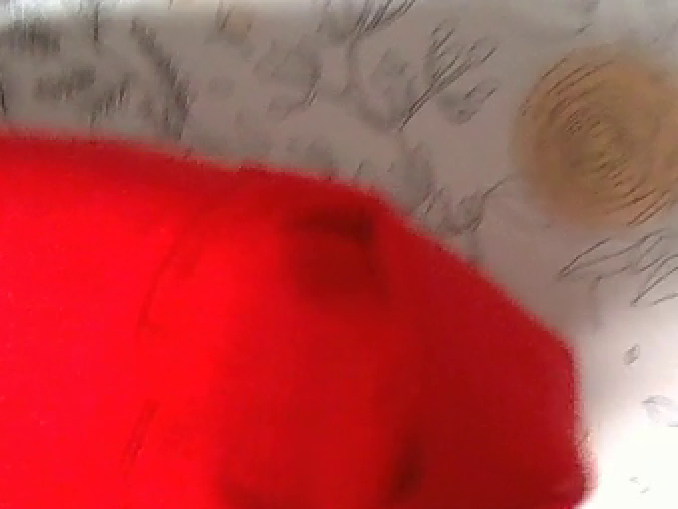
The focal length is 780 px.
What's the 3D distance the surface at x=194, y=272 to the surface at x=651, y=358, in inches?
3.9 in

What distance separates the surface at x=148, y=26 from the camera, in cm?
20.1 cm

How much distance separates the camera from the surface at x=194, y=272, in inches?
5.0 in

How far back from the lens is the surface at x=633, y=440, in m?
0.164 m

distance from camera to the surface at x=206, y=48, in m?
0.196 m

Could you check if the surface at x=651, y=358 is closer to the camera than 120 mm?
no

